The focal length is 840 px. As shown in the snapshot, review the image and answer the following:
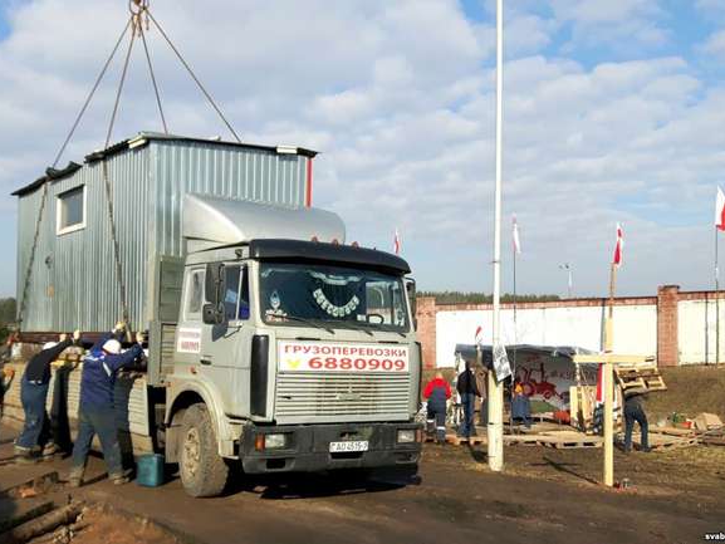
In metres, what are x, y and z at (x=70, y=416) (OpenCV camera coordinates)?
(-4.18, 2.08, 11.87)

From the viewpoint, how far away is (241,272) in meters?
8.69

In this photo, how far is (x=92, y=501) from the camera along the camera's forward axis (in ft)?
28.1

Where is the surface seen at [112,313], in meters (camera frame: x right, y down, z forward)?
(-3.44, 0.57, 11.41)

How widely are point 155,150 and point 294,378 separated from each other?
156 inches

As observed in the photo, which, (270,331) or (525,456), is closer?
(270,331)

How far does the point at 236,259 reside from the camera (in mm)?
8839

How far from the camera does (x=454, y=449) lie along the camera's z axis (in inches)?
610

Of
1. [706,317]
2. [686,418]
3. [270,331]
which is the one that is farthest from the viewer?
[706,317]

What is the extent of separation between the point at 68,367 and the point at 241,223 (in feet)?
14.2

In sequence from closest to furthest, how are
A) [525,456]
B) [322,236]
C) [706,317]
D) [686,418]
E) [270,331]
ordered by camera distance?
1. [270,331]
2. [322,236]
3. [525,456]
4. [686,418]
5. [706,317]

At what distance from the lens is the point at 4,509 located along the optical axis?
320 inches

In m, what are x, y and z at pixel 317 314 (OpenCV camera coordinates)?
(-0.47, 0.44, 8.75)

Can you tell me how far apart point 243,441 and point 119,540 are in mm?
1493

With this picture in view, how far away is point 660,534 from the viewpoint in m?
8.17

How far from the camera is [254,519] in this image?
8.03 meters

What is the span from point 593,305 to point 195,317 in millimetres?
23182

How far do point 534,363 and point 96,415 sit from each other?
61.7ft

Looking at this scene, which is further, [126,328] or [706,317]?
[706,317]

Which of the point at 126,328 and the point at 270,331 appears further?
the point at 126,328

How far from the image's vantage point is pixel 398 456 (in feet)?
29.4

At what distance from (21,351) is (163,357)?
20.6ft

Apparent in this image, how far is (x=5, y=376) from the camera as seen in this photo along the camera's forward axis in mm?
14147
